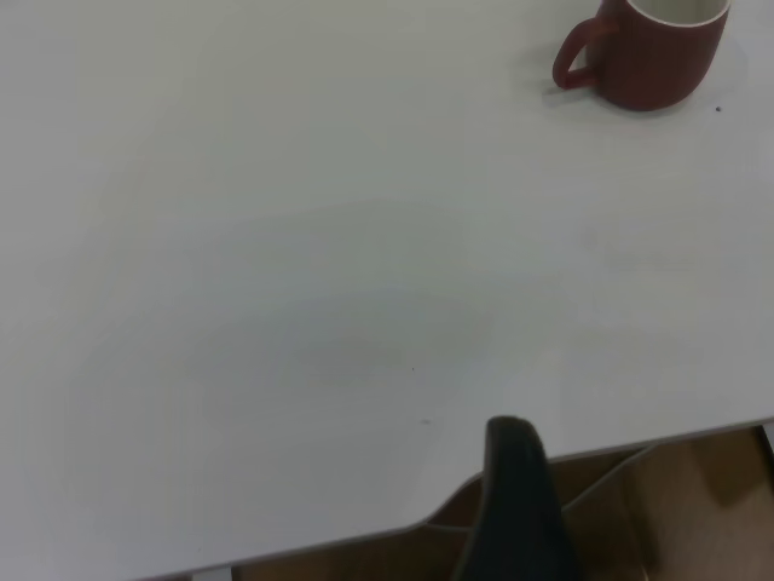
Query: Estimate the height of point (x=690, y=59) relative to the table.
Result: 6.1 centimeters
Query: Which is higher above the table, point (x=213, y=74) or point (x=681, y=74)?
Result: Point (x=681, y=74)
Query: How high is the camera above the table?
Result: 46.3 centimeters
